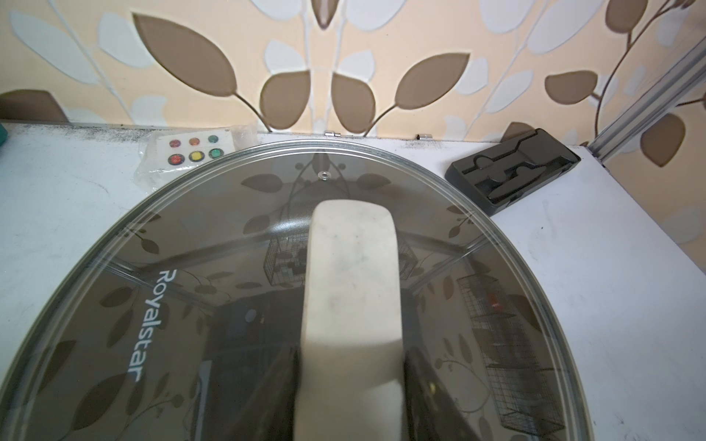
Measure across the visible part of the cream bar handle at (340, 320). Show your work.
Physical size ≈ 3.8 cm
Opposite edges: (302, 319), (401, 324)
Size in the image = √((401 - 302)² + (324 - 319)²) = 99 px
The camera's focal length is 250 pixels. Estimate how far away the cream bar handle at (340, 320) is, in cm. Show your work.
Distance = focal length × physical size / size in the image = 250 × 3.8 / 99 = 9.6 cm
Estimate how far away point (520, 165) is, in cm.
39.8
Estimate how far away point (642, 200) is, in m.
0.475
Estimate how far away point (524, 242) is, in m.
0.336
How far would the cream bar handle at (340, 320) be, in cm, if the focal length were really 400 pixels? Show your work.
Distance = focal length × physical size / size in the image = 400 × 3.8 / 99 = 15.4 cm
